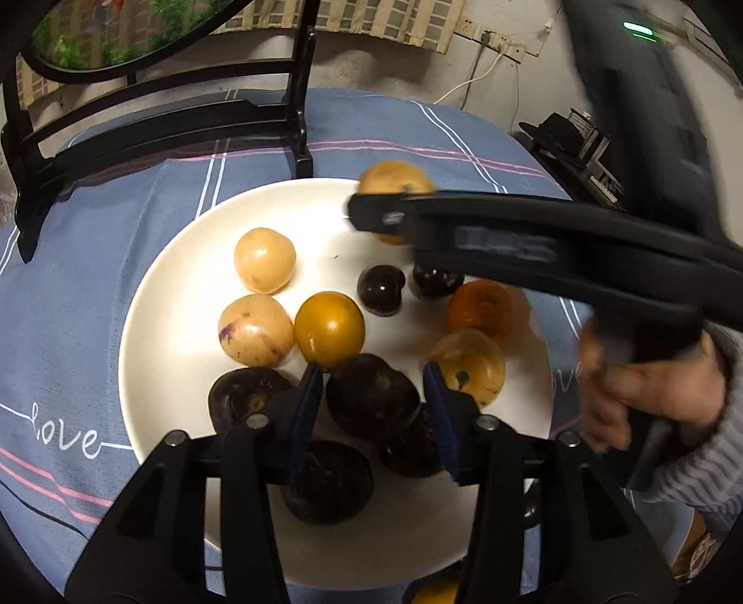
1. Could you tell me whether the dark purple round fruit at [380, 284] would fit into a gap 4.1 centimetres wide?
yes
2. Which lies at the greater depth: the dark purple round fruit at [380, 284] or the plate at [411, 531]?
the dark purple round fruit
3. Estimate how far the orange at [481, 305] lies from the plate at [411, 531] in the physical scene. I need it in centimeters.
13.4 centimetres
